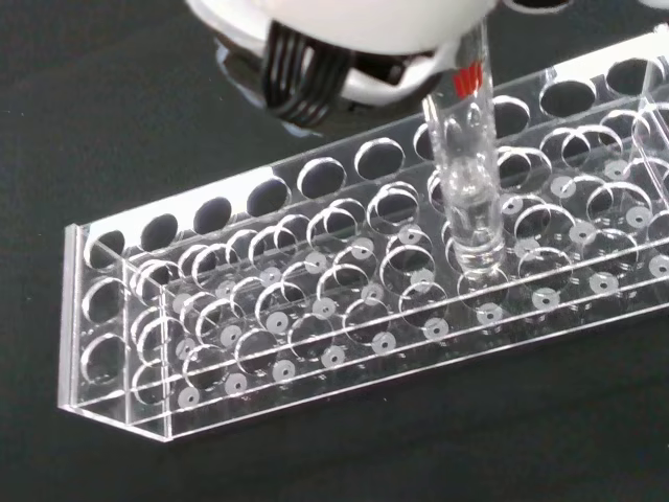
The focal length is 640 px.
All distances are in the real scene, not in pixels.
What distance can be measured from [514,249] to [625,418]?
79mm

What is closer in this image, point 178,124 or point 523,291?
point 523,291

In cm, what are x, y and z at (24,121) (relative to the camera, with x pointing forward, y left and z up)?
(42.4, 20.6, 8.6)

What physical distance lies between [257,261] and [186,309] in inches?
1.64

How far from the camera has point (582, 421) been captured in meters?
0.25

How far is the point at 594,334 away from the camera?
0.27 m

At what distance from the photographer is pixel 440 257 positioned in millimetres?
275

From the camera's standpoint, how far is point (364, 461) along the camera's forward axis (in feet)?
0.89

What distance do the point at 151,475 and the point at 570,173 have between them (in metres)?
0.23

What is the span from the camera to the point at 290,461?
279mm

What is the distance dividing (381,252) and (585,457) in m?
0.12

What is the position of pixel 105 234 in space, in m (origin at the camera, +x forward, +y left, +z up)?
(0.276, 0.100, 0.007)

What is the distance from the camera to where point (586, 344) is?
10.44 inches

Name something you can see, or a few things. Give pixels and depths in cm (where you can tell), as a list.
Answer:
- rack [345, 303]: 28.8 cm
- tube [468, 178]

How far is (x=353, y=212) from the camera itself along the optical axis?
30.3 cm

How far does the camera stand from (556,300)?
27.0 cm

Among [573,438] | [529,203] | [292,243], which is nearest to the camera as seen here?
[573,438]

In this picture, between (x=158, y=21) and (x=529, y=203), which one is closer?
(x=529, y=203)
